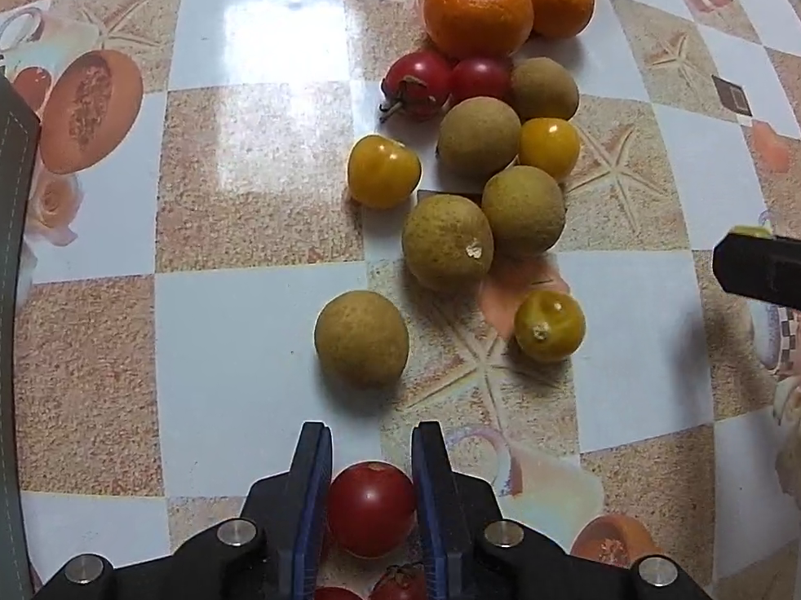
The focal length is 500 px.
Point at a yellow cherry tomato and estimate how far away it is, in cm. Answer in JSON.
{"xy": [382, 165], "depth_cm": 13.6}
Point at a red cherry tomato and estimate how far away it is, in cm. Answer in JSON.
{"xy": [369, 500], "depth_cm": 11.7}
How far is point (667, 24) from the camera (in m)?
0.193
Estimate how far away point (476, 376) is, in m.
0.148
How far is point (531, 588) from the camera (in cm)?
6.5
